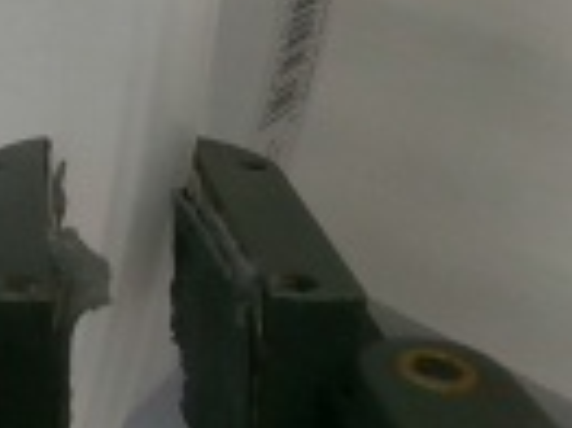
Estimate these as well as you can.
Let me know whether the spot at pixel <382, 399> is farther from the camera than 200mm. -> no
dist the spot at pixel <382, 399> to the spot at pixel <368, 189> (millimeters)? -> 122mm
distance camera the spot at pixel <386, 360>
Measure in millimeters. -> 77mm
